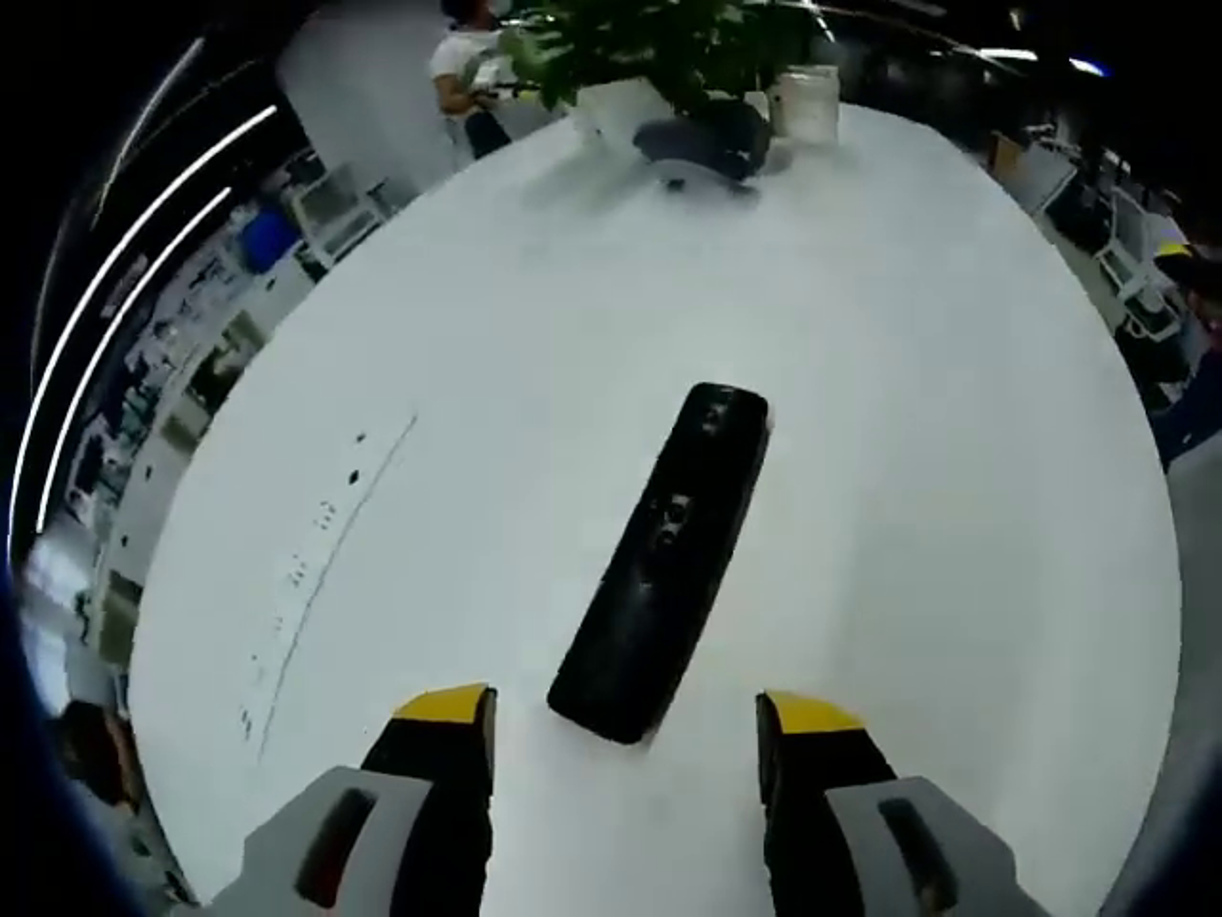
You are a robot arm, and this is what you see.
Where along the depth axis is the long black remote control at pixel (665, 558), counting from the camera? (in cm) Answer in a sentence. The distance from the camera to the long black remote control at pixel (665, 558) is 14.9 centimetres.
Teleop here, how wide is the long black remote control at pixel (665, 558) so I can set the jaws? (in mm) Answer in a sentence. The long black remote control at pixel (665, 558) is roughly 41 millimetres across.
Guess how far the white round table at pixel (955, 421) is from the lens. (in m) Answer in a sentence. The range from the camera to the white round table at pixel (955, 421) is 0.163 metres.
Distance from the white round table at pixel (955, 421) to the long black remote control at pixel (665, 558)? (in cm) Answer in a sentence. The long black remote control at pixel (665, 558) and the white round table at pixel (955, 421) sit about 17.4 centimetres from each other.
